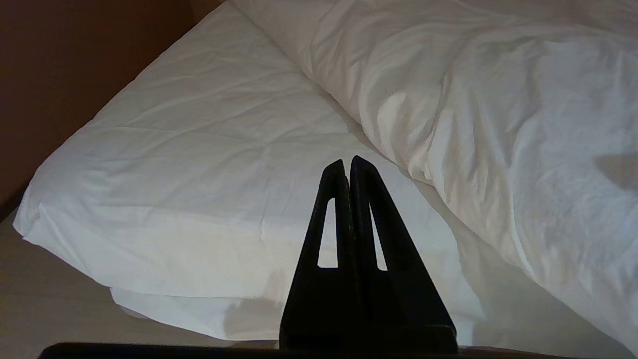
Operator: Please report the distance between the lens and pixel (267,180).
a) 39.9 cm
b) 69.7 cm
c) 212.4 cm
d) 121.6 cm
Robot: a) 39.9 cm
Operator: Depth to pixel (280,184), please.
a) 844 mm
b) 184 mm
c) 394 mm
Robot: c) 394 mm
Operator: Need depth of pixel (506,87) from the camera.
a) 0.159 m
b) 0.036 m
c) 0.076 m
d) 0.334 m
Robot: d) 0.334 m
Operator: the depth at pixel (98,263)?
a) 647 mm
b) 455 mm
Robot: b) 455 mm
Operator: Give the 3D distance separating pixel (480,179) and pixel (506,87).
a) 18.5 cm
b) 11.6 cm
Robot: b) 11.6 cm
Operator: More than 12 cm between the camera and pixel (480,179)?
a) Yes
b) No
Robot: a) Yes
